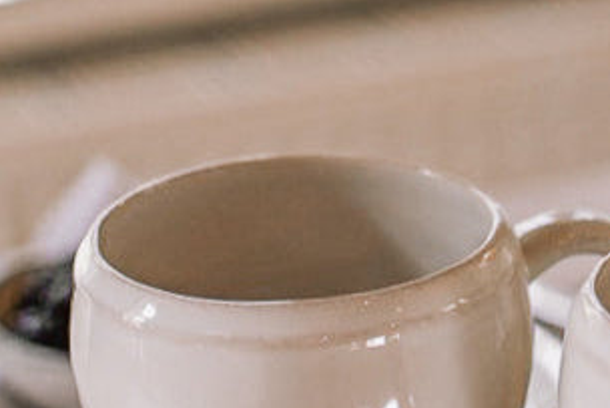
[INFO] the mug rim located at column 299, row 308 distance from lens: 64 cm
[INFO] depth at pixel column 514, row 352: 67 cm
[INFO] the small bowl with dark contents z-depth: 90 cm
